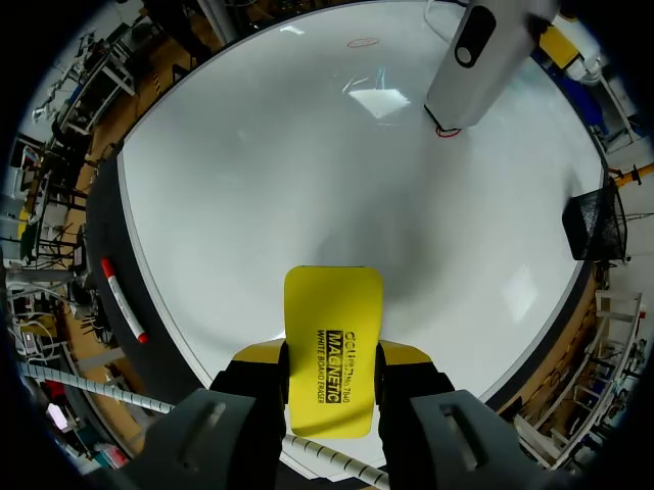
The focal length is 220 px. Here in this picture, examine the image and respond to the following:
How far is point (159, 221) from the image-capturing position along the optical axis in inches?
6.97

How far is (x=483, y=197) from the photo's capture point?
0.163 meters

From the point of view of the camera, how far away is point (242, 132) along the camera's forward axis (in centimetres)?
17.8

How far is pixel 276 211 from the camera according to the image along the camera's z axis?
0.560 ft

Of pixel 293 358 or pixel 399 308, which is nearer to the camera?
pixel 293 358

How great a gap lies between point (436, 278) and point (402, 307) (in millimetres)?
38

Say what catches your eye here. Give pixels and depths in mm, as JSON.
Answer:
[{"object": "yellow eraser", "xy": [334, 307], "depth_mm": 94}]

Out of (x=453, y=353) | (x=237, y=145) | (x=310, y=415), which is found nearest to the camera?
(x=310, y=415)

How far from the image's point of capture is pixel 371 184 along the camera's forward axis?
0.553 feet

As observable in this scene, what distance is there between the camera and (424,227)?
0.164 metres

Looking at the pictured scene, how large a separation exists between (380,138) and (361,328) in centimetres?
15.9

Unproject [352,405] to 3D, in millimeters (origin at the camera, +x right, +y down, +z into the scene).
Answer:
(10, 80, 89)

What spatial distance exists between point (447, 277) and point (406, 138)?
12.8cm

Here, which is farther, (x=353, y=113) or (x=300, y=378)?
(x=353, y=113)

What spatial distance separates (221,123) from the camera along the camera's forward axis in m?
0.181

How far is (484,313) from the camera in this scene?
0.157 metres

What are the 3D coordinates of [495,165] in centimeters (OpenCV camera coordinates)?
(17.0, -8.7, 16.4)

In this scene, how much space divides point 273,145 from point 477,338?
26.1 cm
